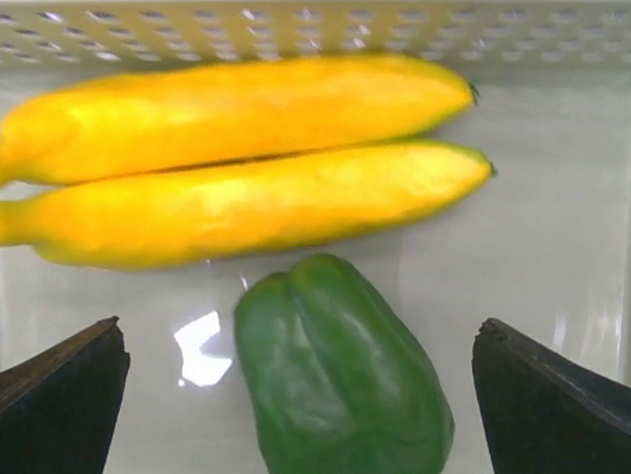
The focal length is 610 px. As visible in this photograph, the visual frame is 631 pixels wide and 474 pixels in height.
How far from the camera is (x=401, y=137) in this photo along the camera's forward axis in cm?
20.7

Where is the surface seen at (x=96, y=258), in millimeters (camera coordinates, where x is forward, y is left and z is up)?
(196, 71, -7)

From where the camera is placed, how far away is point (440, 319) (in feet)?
0.83

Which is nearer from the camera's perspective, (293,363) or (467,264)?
(293,363)

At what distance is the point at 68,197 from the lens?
0.19m

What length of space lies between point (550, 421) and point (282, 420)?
0.10 m

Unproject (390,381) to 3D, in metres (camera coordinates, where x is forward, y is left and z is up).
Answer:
(0.189, -0.024, -0.045)

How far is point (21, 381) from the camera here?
0.326 feet

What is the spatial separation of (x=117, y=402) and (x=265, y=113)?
106 millimetres

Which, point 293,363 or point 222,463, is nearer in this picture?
point 293,363

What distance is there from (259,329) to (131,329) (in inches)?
3.25

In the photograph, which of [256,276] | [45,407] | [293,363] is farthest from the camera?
[256,276]

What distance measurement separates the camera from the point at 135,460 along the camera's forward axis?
0.26 metres

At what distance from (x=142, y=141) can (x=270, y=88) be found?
46 mm

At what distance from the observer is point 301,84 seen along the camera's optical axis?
0.662 feet

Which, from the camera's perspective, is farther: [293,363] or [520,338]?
[293,363]

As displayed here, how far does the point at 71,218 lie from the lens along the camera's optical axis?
18.7cm

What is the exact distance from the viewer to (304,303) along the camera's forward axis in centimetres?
19.7

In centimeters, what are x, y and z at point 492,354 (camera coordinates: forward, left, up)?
(13.3, -3.9, -2.6)

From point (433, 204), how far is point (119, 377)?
0.12 meters

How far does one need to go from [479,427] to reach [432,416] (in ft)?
0.26

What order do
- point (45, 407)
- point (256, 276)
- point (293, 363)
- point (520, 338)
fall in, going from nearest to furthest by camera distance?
point (45, 407)
point (520, 338)
point (293, 363)
point (256, 276)

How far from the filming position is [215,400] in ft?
0.84
